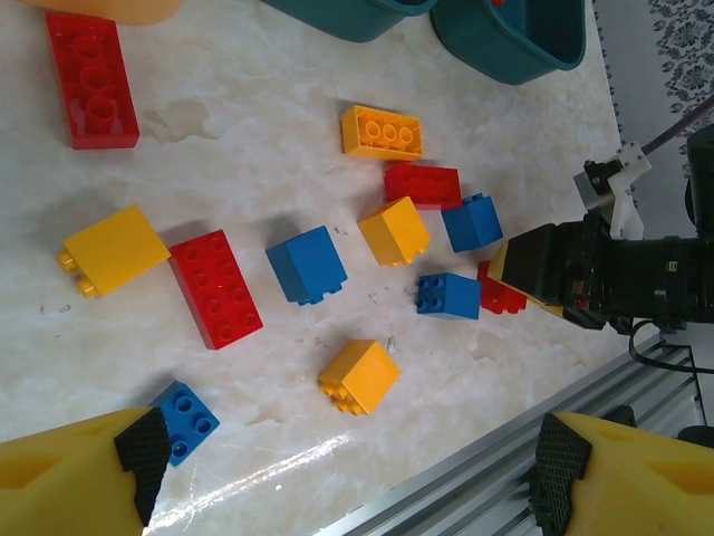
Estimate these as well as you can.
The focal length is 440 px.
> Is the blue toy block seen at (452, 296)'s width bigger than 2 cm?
Yes.
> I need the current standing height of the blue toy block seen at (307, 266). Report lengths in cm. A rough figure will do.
I'd say 3 cm.
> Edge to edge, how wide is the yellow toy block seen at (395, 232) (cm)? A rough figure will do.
Around 4 cm, I'd say.
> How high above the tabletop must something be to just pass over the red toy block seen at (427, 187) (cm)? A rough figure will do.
Its top is 2 cm up.
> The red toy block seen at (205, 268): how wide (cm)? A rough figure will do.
Somewhere near 3 cm.
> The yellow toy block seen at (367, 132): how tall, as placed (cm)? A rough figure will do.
It's 2 cm tall.
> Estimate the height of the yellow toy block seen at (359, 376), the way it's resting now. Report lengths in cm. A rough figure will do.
I'd say 3 cm.
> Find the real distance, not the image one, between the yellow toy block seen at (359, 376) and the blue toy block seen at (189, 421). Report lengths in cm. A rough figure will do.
11 cm
